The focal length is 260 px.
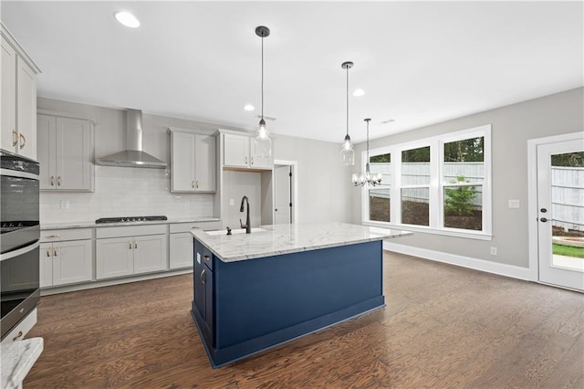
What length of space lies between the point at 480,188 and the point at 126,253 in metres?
5.79

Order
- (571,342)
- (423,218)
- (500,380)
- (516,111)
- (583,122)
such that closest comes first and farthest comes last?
(500,380), (571,342), (583,122), (516,111), (423,218)

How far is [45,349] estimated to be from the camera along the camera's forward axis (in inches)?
87.1

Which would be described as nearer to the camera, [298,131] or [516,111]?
[516,111]

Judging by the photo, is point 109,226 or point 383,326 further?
point 109,226

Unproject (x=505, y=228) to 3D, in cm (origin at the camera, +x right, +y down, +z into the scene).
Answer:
(340, 54, 418)

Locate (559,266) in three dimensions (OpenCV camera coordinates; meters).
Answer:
(3.69, 0.99, 3.62)

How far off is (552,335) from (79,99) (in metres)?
6.21

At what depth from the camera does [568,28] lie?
2273mm

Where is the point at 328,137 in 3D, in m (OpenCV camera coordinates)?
(0.88, -1.35, 6.23)

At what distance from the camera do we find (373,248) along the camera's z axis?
291 cm

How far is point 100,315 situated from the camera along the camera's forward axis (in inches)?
112

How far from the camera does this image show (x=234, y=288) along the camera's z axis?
2080mm

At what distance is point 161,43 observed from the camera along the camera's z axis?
2461mm

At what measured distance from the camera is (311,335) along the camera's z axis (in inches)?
94.9

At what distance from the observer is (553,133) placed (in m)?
3.67

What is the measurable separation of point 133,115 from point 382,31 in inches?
150

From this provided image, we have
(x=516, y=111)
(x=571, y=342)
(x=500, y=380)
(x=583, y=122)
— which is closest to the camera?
(x=500, y=380)

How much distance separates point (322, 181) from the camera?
655 cm

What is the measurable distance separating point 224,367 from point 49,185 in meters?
3.51

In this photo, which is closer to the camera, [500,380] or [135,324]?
[500,380]

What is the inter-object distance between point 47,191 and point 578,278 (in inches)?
288

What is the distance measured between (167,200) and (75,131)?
159cm
